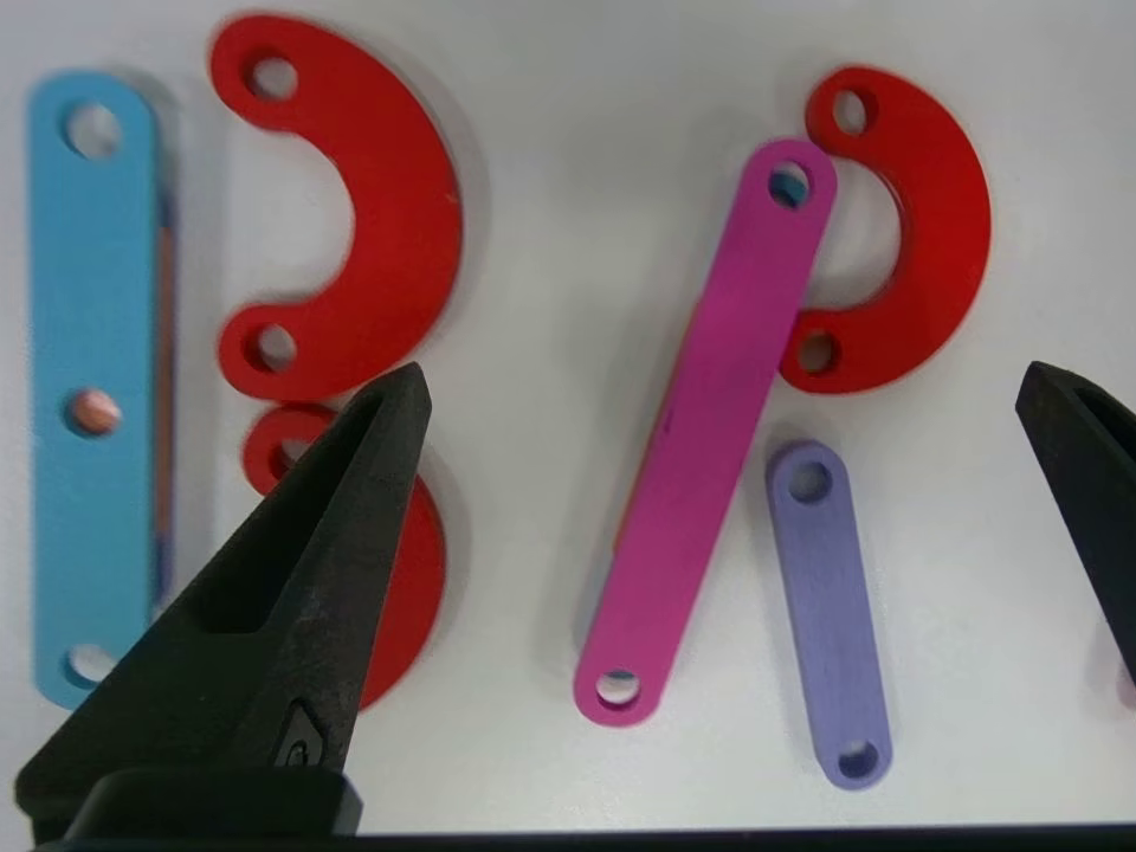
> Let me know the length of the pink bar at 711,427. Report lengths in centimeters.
13.2 cm.
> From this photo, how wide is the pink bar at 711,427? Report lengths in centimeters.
2.0 cm.
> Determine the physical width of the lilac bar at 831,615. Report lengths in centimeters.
1.9 cm.
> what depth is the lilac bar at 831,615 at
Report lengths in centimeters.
17.6 cm.
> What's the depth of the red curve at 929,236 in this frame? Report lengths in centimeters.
16.4 cm.
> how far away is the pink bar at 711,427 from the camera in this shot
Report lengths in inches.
6.4 in.
